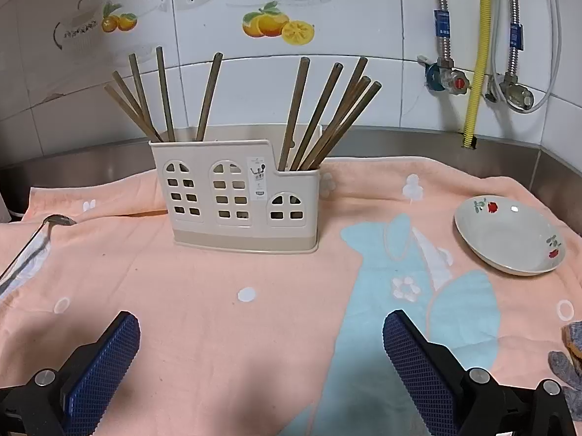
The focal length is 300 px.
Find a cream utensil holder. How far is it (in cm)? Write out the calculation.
Location: (228, 197)
Edge pixels: (234, 125), (234, 250)
Size in pixels = 250 − 125 = 125 px
Actual size ≈ 15.4 cm
Depth = focal length × actual size / size in pixels = 300 × 15.4 / 125 = 37.0 cm
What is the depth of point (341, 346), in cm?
25.0
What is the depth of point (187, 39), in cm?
36.9
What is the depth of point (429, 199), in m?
0.422
